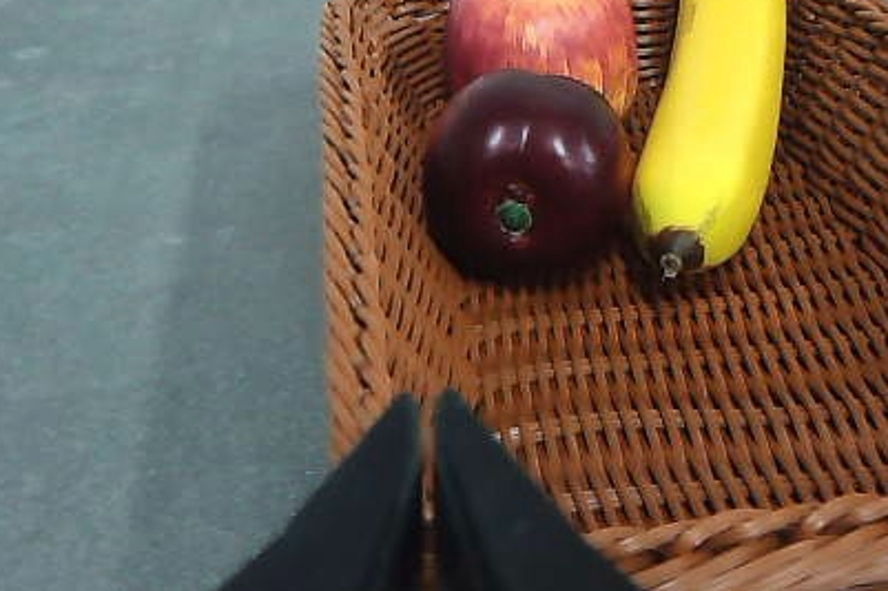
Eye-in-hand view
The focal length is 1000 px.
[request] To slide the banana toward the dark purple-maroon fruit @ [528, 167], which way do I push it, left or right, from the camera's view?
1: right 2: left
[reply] 2
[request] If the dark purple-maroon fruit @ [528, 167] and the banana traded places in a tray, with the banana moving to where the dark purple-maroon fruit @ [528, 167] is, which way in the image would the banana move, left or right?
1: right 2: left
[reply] 2
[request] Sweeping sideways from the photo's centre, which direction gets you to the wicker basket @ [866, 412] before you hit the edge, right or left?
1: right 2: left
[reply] 1
